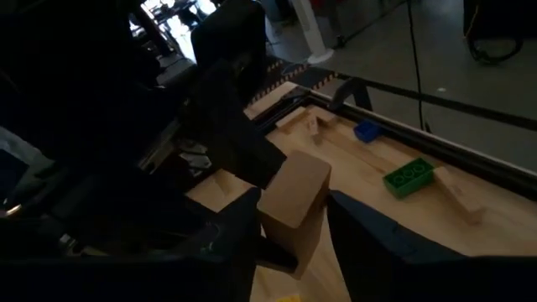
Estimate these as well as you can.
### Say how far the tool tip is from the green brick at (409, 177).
Something like 31.9 centimeters.

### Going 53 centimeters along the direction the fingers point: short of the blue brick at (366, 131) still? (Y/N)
N

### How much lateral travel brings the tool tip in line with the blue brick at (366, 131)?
Close to 15.8 centimeters to the right.

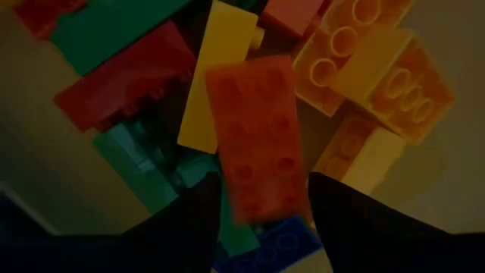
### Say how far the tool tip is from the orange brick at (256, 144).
Something like 2.3 centimeters.

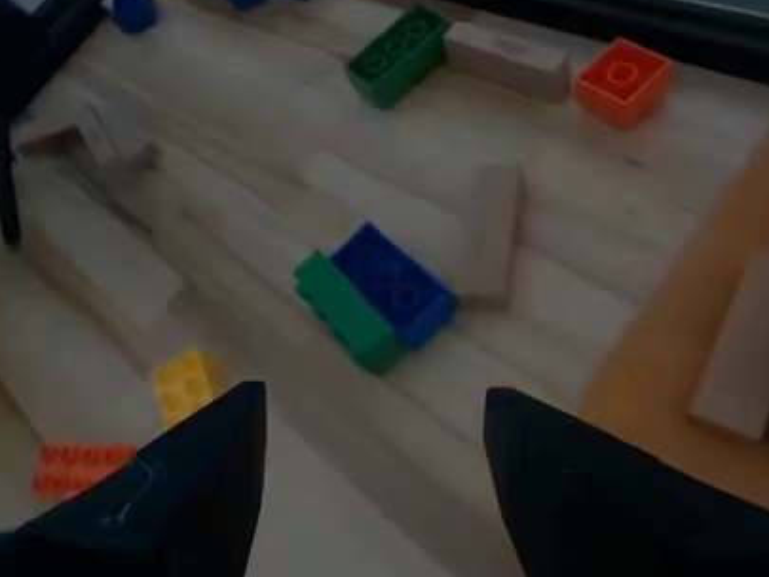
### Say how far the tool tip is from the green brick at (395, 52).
Something like 31.7 centimeters.

